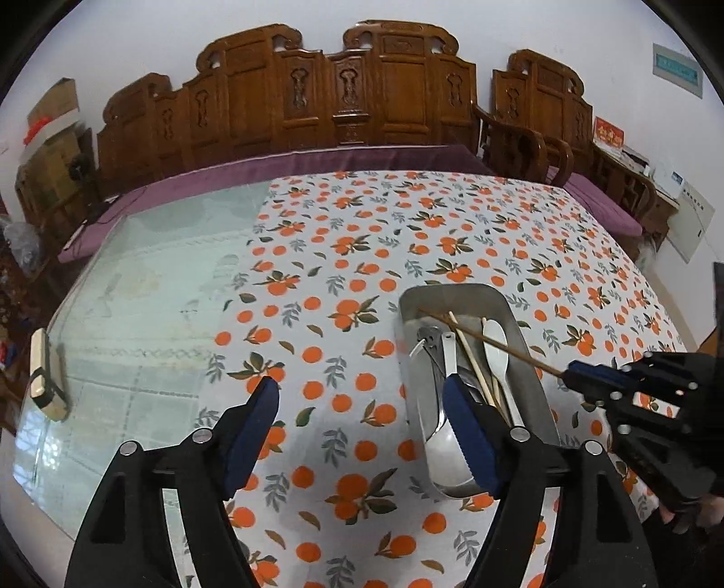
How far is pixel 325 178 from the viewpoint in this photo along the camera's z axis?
0.595 meters

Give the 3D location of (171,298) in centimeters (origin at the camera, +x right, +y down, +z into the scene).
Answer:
(-30.0, -1.5, 36.7)

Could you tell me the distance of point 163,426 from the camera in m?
0.238

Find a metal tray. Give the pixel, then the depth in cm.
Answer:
[536, 395], 21.9 cm

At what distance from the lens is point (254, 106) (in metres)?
0.954

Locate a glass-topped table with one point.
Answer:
[149,271]

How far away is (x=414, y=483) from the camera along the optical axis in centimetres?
21.0

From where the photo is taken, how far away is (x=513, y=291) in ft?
1.174

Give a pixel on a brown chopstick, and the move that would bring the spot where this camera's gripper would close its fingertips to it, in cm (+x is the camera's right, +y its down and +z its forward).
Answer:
[488,341], offset (13.5, 0.1, 14.1)

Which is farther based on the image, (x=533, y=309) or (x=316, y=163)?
(x=316, y=163)

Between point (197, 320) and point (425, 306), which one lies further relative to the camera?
point (197, 320)

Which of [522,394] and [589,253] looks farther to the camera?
[589,253]

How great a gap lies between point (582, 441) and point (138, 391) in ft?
1.778

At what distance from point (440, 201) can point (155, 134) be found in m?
1.471

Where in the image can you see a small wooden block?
(45, 375)

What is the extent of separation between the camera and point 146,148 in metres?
0.966

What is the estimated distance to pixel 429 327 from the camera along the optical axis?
31.6 centimetres

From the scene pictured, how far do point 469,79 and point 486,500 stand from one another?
4.886 feet

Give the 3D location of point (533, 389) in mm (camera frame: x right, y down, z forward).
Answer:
(166, 78, 223)

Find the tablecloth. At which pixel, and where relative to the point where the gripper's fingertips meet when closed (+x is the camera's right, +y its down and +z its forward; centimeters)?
[362,253], offset (0.2, -11.6, 28.0)

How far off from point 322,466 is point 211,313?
0.249 m

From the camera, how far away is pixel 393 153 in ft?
3.323
